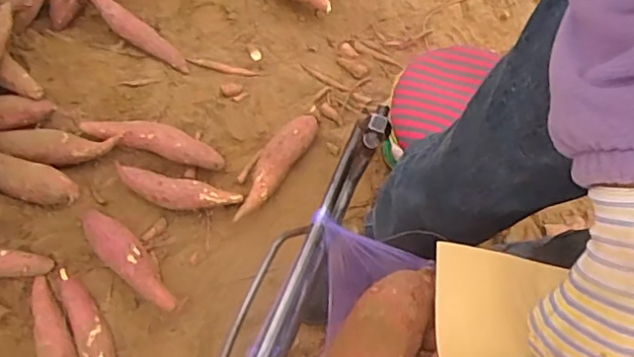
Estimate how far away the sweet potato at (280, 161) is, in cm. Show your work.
Endpoints: (314, 115), (233, 221)
Actual size: about 24.9 cm
Apparent size = sqrt((314 - 233)^2 + (221 - 115)^2) = 133 px
Focal length: about 560 px
Depth = focal length * actual size / apparent size = 560 * 24.9 / 133 = 104.8 cm
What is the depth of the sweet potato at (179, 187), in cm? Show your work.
Endpoints: (118, 173), (242, 201)
Actual size: about 22.5 cm
Apparent size = sqrt((242 - 118)^2 + (201 - 173)^2) = 127 px
Depth = focal length * actual size / apparent size = 560 * 22.5 / 127 = 99.2 cm
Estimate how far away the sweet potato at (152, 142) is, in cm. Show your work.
Endpoints: (81, 122), (224, 166)
Actual size: about 27.4 cm
Apparent size = sqrt((224 - 81)^2 + (166 - 122)^2) = 150 px
Depth = focal length * actual size / apparent size = 560 * 27.4 / 150 = 102.3 cm
